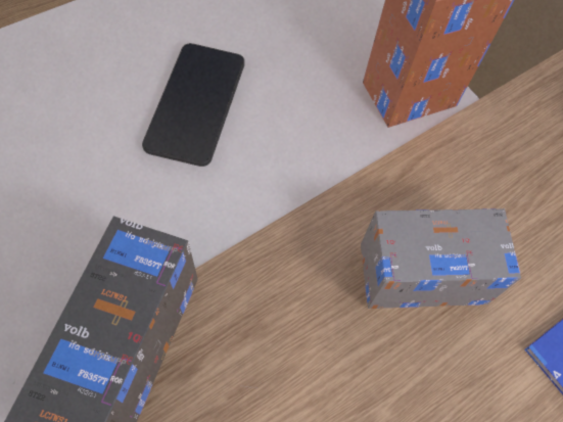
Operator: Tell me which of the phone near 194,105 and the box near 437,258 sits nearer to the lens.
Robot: The box.
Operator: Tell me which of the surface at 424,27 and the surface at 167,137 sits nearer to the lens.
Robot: The surface at 424,27.
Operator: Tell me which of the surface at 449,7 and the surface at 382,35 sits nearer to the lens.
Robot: The surface at 449,7.
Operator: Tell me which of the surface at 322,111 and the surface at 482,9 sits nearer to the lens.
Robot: The surface at 482,9.
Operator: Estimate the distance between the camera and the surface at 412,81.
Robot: 55.3 cm.
